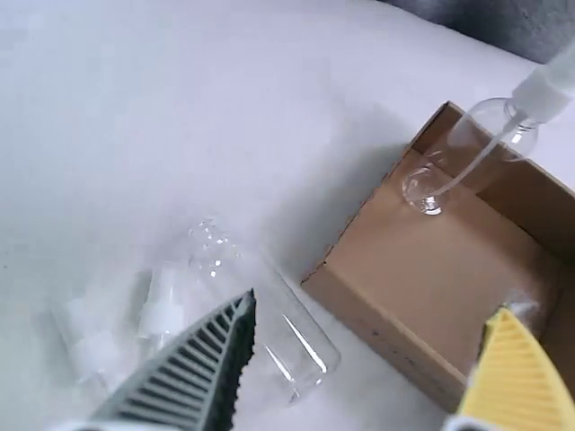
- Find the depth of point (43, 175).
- 8.8 inches
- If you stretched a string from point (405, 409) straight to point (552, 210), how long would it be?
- 6.3 inches
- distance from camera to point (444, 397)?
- 8.9 inches
